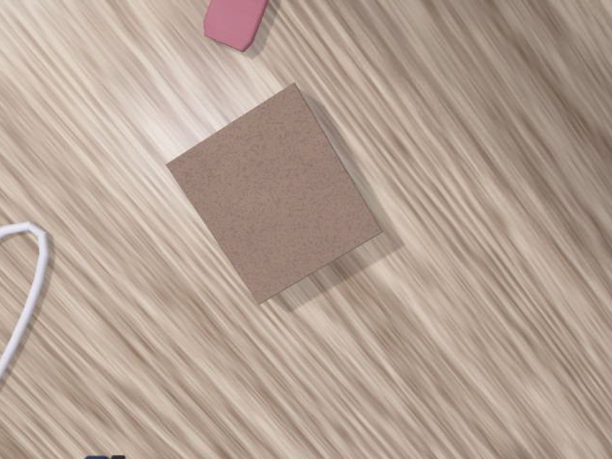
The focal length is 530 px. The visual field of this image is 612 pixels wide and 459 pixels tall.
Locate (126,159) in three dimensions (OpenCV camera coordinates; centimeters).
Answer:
(-9.9, -3.9, 28.7)

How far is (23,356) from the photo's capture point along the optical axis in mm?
309

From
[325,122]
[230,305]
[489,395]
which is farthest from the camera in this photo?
[489,395]

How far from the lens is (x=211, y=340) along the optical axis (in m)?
0.313

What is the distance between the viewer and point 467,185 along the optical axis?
0.984 ft

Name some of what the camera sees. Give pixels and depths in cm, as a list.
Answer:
- box (275, 194): 27.2 cm
- plug (234, 21): 26.6 cm

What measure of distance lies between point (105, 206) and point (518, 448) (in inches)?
11.46

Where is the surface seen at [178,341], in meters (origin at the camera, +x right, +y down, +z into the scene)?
(-0.076, 0.067, 0.312)

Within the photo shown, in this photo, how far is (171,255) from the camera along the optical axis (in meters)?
0.300

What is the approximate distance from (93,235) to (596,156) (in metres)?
0.283

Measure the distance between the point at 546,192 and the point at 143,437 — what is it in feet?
0.915

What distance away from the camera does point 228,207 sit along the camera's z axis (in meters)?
0.273

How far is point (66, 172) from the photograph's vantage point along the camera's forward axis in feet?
0.941

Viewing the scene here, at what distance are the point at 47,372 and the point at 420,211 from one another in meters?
0.240

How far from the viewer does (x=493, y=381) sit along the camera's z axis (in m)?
0.328

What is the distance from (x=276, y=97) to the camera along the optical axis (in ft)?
0.858

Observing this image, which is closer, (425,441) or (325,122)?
(325,122)
